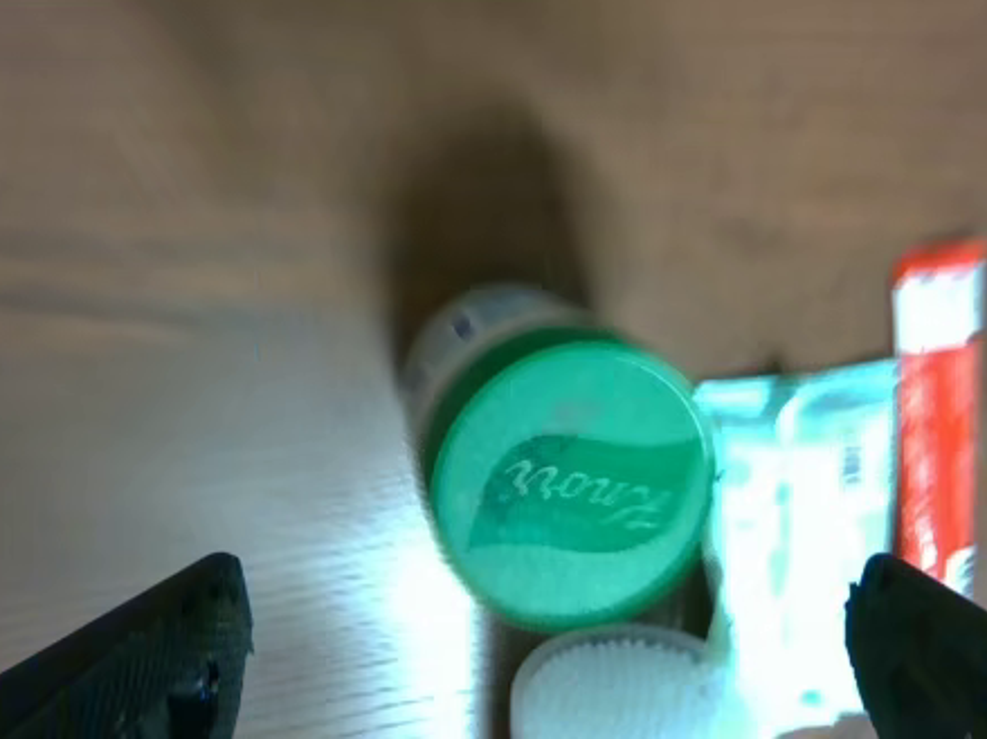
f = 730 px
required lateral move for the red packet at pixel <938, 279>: Right
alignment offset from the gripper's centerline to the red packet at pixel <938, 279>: Right: 5.7 inches; down: 1.1 inches
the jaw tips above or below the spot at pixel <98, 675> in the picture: Above
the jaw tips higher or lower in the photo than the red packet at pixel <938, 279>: Lower
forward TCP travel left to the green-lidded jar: 2.4 inches
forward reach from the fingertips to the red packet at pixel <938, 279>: 7.1 inches
